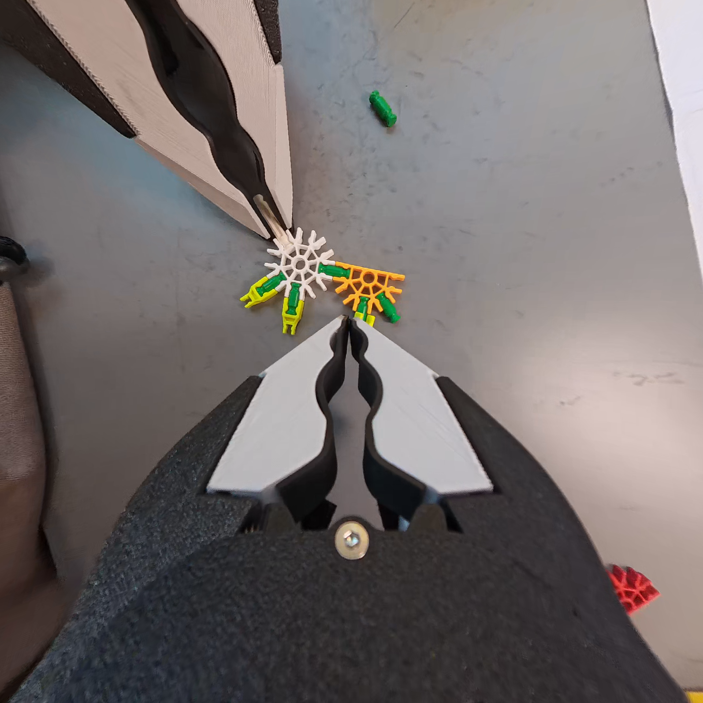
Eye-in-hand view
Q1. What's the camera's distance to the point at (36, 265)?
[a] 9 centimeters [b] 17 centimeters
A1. [b]

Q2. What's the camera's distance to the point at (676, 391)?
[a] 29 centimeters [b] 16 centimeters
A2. [b]

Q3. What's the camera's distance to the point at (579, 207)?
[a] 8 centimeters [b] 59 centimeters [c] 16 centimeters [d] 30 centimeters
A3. [c]

